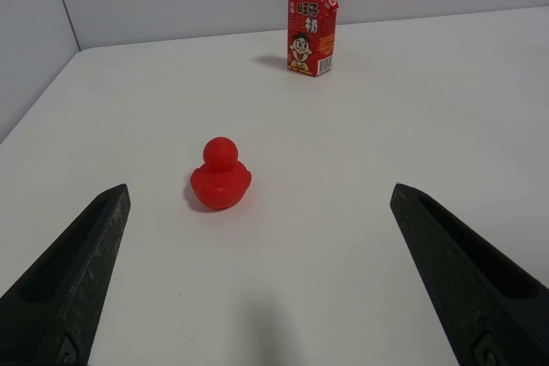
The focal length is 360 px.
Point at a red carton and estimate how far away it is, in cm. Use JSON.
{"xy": [316, 48], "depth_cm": 41.3}
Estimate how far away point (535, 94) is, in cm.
36.5
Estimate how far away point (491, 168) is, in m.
0.29
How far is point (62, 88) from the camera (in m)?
0.48
